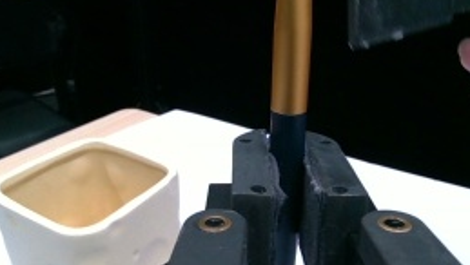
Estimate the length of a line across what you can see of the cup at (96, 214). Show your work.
Real span ~ 9.6 cm
Edges: (6, 245), (177, 188)
Apparent span = sqrt((177 - 6)**2 + (245 - 188)**2) = 180 px
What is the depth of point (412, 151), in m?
1.094
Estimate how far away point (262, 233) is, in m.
0.084
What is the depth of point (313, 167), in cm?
9.4
